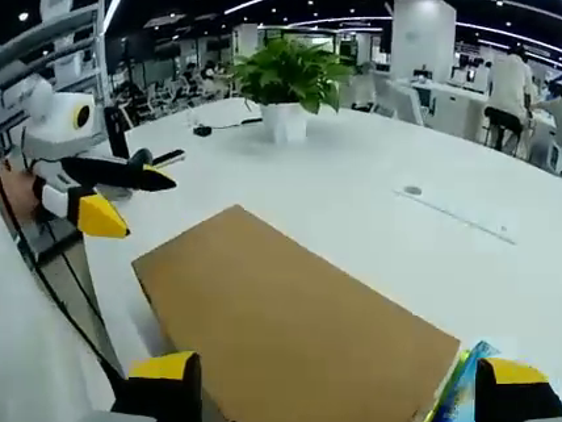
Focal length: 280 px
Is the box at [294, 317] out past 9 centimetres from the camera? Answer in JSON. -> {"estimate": true}
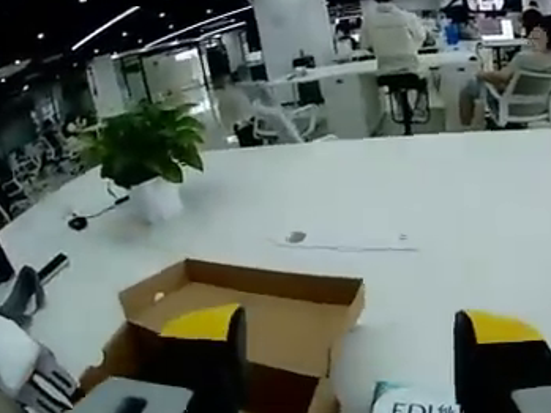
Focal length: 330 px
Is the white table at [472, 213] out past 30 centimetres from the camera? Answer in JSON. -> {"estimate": true}
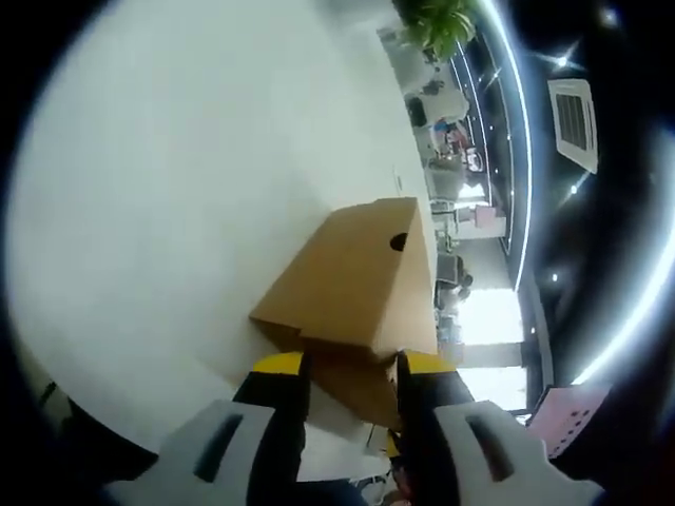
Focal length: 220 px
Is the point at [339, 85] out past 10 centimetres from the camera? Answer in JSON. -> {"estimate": true}
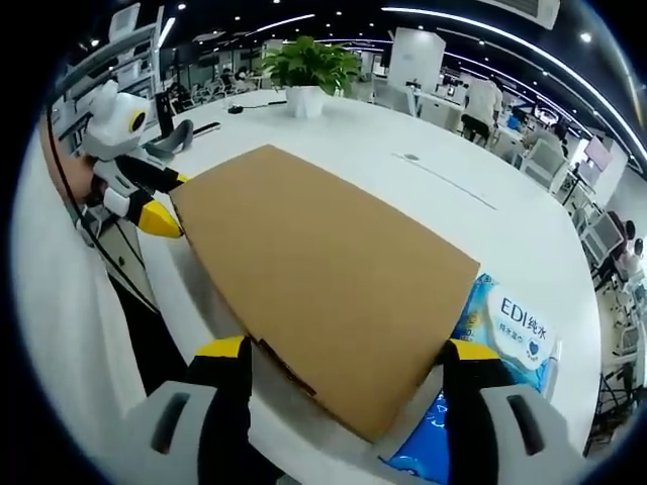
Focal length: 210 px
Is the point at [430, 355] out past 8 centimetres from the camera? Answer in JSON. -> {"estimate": true}
